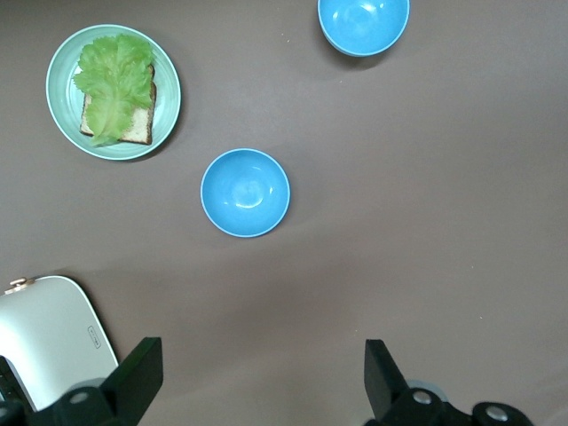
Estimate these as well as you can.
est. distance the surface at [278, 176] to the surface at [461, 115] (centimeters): 32.7
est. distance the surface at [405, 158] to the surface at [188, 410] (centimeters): 59.0
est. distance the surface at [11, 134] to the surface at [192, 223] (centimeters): 31.5
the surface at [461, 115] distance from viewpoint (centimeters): 57.3
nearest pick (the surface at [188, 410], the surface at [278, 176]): surface at [278, 176]
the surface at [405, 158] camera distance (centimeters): 57.8
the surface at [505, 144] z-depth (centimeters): 58.3
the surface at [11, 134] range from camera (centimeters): 54.4
